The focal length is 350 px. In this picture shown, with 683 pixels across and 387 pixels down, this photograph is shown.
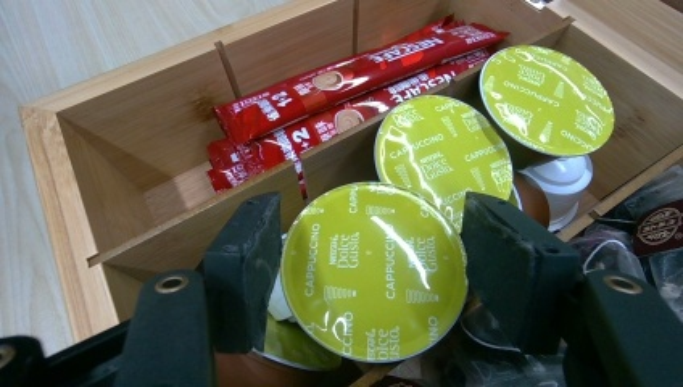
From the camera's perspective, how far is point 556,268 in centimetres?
6.2

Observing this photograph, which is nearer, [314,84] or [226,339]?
[226,339]

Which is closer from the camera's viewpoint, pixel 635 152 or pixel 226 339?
pixel 226 339

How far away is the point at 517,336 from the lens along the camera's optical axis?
68mm

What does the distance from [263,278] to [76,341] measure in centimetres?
6.1

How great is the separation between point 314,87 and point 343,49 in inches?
1.85

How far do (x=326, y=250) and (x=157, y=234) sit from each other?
0.197 feet

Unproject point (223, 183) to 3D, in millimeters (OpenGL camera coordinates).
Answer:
(-54, 5, -160)

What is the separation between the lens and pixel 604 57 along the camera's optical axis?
0.148m

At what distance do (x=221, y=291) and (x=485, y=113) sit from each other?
11.9 centimetres

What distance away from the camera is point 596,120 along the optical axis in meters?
0.132

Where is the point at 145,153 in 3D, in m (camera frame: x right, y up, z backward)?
(-0.096, 0.019, -0.172)

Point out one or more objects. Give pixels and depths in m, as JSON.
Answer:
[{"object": "red sachets", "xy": [355, 76], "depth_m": 0.159}]

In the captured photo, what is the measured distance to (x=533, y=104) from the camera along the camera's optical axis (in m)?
0.131

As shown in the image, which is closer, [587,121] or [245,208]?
[245,208]

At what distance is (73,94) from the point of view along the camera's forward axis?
0.137 meters

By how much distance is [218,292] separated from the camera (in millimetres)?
67

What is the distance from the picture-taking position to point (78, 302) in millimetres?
100
